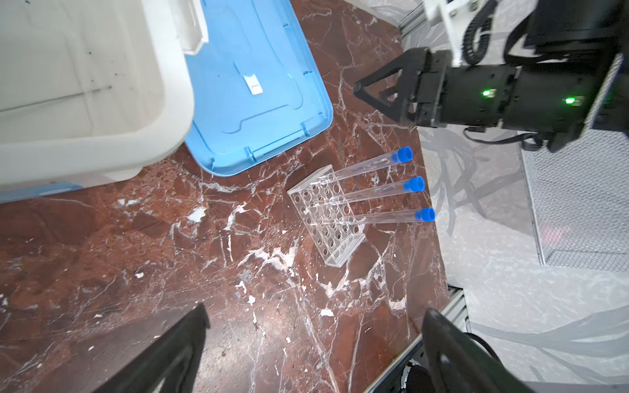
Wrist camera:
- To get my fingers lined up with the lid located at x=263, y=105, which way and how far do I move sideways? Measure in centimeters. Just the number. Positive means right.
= -7.0
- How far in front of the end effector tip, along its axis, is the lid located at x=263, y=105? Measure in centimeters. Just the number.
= 28.8
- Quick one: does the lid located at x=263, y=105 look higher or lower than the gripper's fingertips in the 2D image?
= higher
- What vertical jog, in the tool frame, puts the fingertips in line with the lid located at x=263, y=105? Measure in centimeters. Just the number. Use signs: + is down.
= -5.3
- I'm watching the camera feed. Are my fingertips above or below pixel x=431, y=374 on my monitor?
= above
